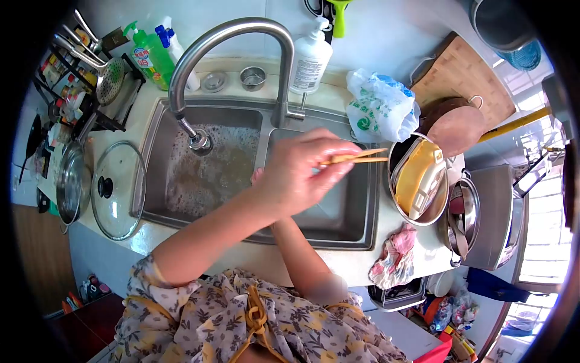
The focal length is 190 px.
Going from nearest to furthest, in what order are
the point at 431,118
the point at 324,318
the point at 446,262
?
the point at 324,318, the point at 431,118, the point at 446,262

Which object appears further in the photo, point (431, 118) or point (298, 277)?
point (431, 118)

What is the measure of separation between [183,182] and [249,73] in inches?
16.73

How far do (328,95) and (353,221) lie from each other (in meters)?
0.42

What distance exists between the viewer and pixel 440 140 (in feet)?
1.47

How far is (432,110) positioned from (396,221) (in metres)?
0.36

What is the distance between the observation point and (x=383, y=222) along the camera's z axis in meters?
0.47

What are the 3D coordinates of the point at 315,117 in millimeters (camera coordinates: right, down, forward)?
(60, -202, 513)

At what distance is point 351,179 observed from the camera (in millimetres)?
639

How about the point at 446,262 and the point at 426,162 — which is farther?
the point at 446,262

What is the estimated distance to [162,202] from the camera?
0.56m

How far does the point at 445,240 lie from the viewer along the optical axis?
0.43 meters

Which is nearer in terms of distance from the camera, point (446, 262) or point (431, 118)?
point (431, 118)

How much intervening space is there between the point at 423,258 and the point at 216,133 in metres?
0.89

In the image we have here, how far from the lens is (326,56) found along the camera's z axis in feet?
1.11

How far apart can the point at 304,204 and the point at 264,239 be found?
11.26 inches

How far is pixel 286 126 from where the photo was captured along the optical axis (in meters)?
0.52

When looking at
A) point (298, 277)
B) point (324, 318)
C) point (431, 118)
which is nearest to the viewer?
point (324, 318)

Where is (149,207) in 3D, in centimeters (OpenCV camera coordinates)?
(-59.9, 8.6, 58.6)

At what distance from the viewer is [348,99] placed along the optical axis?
0.49m

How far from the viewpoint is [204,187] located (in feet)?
1.92

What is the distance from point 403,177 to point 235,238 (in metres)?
0.38

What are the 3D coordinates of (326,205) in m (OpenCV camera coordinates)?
(0.116, 0.068, 0.675)
